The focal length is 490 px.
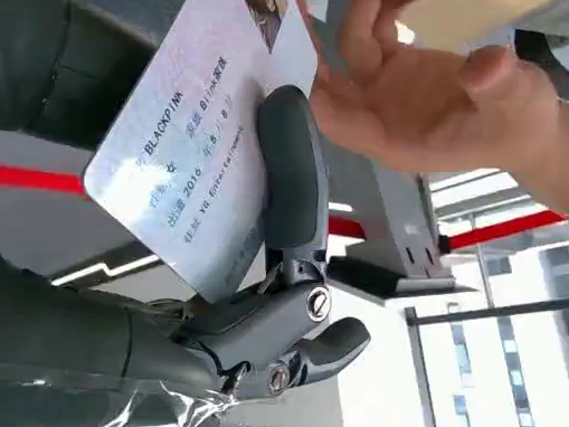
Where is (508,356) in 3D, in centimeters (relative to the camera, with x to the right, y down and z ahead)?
(163.6, 104.3, 352.2)

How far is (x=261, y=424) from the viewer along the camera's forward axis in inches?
139.83

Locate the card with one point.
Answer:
(195, 130)

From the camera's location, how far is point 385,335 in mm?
3655

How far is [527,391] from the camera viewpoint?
3.421 metres

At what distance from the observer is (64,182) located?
2.686ft

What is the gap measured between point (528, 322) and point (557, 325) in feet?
0.613

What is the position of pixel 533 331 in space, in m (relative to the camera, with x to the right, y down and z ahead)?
(1.787, 0.846, 3.448)

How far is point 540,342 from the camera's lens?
3.412 metres

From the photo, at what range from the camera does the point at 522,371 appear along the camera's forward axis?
3.450m

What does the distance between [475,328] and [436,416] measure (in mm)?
759

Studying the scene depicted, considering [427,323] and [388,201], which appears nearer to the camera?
[388,201]

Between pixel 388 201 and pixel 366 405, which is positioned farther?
pixel 366 405

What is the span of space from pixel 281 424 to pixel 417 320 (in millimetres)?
1358

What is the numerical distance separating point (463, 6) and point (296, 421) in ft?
10.781

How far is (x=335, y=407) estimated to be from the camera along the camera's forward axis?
3.182 m

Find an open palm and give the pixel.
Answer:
(419, 96)

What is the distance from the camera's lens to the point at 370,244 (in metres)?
1.291

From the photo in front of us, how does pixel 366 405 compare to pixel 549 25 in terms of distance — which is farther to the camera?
pixel 366 405
